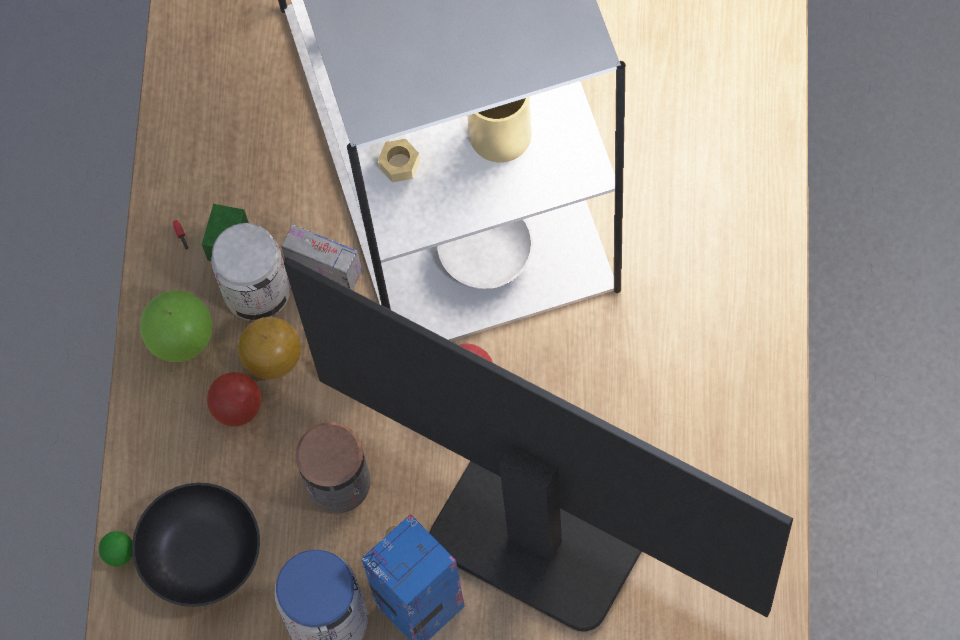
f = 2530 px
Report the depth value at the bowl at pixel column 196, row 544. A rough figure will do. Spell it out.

Two hundred eighty-six centimetres.

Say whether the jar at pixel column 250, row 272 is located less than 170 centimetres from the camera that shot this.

No.

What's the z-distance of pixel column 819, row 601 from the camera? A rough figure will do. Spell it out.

Three hundred sixty-four centimetres.

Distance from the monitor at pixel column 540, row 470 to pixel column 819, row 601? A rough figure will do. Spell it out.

One hundred seventeen centimetres.

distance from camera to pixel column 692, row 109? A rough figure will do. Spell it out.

Three hundred three centimetres.

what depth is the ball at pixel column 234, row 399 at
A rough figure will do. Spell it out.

Two hundred eighty-six centimetres.

